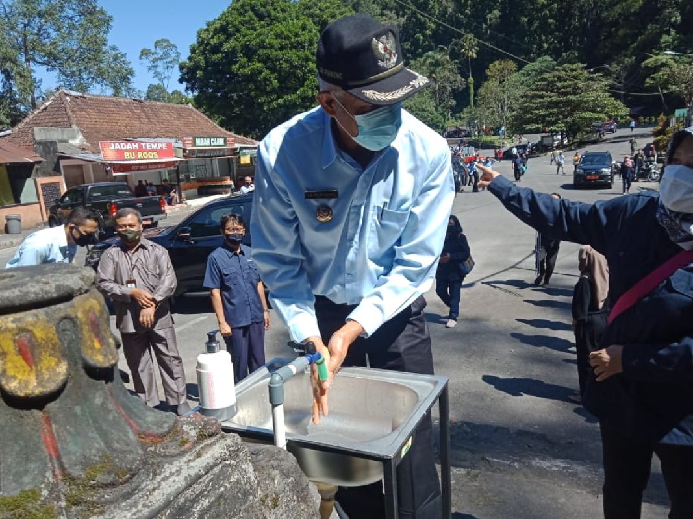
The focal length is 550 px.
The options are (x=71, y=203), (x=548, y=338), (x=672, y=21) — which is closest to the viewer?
(x=548, y=338)

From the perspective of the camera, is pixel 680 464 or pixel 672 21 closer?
pixel 680 464

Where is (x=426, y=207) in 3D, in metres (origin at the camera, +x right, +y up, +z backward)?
(0.29, 0.19, -2.00)

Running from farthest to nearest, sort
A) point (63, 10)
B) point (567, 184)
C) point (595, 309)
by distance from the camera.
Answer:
point (63, 10) > point (567, 184) > point (595, 309)

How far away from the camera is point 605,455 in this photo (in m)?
2.30

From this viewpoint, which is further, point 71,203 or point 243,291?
point 71,203

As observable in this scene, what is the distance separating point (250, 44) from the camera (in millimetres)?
31632

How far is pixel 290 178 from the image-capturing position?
1971 millimetres

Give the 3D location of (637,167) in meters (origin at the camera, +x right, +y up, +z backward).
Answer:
(13.34, 4.24, -24.79)

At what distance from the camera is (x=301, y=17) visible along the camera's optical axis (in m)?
33.0

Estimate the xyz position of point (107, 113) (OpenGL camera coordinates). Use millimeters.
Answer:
(-11282, 6918, -26042)

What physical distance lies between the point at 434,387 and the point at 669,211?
1077mm

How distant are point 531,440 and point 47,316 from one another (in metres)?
3.96

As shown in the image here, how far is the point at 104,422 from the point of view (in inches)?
50.3

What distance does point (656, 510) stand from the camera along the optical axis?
3.25m

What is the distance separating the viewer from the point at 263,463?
1.54 meters

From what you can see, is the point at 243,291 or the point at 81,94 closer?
the point at 243,291

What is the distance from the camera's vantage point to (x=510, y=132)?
1940 inches

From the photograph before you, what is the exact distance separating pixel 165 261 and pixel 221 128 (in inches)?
1209

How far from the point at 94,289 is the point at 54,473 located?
41 cm

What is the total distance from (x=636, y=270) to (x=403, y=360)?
0.97m

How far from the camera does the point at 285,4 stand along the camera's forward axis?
33.2 meters

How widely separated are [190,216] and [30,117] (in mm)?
20393
